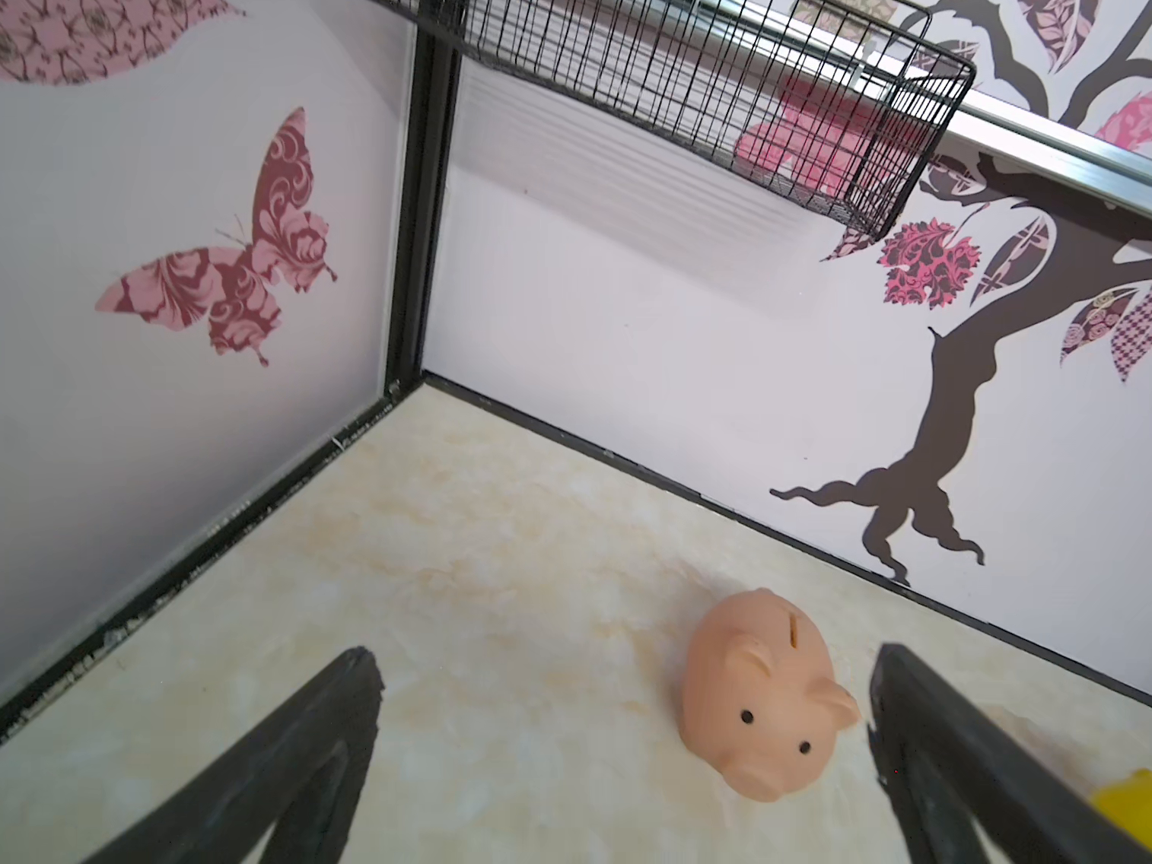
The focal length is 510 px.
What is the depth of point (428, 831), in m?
0.282
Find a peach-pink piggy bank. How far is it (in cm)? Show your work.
Position in the image: (768, 709)
Edge pixels: (704, 759), (819, 632)
Size in pixels = √((819 − 704)² + (759 − 632)²) = 171 px
Physical size ≈ 10.7 cm
Depth = focal length × physical size ÷ size in pixels = 510 × 10.7 ÷ 171 = 31.9 cm
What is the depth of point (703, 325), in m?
0.541
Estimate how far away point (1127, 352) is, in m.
0.472
